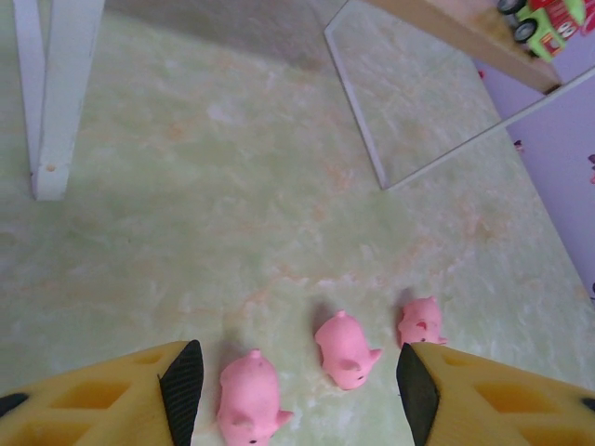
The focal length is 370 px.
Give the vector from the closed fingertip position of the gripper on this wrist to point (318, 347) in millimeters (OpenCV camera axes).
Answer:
(13, 54, 148)

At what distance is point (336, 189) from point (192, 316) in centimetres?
16.9

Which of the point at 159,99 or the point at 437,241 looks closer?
the point at 159,99

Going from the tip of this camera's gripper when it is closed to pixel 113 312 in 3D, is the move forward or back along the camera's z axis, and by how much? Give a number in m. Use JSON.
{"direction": "forward", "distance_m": 0.085}

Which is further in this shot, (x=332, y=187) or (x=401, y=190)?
(x=401, y=190)

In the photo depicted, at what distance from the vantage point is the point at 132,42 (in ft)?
0.821

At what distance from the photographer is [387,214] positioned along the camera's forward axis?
0.350 meters

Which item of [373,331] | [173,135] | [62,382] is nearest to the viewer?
[62,382]

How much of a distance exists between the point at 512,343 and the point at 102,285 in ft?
1.345

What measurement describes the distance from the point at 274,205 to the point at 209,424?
5.74 inches

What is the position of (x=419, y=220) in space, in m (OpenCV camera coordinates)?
(0.128, -0.002, 0.381)

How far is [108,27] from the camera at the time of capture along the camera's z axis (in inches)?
9.58

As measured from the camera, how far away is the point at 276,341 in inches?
8.95

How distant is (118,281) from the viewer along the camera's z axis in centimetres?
18.7

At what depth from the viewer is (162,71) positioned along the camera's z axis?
0.256 metres

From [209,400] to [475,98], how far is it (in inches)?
26.59

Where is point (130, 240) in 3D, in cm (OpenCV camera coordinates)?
(-9.1, 1.0, 19.8)

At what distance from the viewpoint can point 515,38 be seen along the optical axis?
21.1 cm

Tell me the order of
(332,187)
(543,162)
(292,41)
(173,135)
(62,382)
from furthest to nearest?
(543,162), (292,41), (332,187), (173,135), (62,382)

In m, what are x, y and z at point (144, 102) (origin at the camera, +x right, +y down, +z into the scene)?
(-0.100, -0.079, 0.237)

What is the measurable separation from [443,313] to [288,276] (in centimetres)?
17.7

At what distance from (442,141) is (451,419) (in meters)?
0.484

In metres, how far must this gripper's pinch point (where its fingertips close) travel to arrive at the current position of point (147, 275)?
0.130

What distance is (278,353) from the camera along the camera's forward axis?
0.225 meters

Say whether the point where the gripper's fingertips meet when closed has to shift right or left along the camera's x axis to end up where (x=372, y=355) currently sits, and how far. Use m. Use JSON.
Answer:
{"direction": "right", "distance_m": 0.047}

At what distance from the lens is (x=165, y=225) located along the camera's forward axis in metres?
0.214
